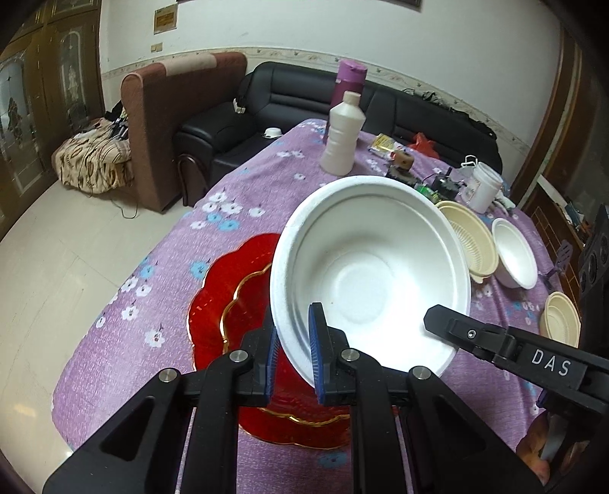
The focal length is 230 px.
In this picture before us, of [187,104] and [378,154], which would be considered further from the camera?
[187,104]

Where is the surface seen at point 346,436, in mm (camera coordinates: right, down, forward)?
(38, 133, 124)

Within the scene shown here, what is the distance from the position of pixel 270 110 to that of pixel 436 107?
1079 millimetres

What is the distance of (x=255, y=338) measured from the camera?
90 mm

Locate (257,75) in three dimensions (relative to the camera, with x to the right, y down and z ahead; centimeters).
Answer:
(-23.2, -113.4, 122.0)

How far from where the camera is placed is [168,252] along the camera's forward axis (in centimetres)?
24.5

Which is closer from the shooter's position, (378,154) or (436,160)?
(378,154)

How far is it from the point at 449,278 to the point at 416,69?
169.2 cm

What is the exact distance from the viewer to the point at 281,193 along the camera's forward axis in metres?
0.342

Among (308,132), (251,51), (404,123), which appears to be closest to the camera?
(308,132)

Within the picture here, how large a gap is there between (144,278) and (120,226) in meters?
1.391

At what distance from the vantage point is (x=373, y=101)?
1.147 meters

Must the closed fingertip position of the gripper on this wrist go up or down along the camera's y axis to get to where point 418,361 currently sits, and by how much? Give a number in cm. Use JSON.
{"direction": "down", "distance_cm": 3.5}

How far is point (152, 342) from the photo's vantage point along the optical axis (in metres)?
0.176

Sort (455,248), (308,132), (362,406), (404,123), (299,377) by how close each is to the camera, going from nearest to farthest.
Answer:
(362,406) < (455,248) < (299,377) < (308,132) < (404,123)

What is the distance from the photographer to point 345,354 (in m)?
0.077

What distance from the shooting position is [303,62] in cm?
126.9

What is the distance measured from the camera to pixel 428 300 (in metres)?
0.139

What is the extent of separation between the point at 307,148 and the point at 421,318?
42.9 centimetres

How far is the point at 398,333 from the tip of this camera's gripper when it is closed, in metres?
0.075

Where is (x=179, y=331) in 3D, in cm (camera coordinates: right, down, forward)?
(-10.6, 7.7, 19.0)

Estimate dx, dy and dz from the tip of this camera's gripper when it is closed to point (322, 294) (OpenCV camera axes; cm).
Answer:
(1.9, -0.6, 1.4)

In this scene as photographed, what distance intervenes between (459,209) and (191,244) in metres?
0.416

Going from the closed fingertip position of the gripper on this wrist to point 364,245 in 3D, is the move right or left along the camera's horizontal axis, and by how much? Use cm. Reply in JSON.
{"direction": "right", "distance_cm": 4.9}

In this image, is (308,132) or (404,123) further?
(404,123)

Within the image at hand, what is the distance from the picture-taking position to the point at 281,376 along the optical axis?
0.173 meters

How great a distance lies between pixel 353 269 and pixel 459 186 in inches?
16.33
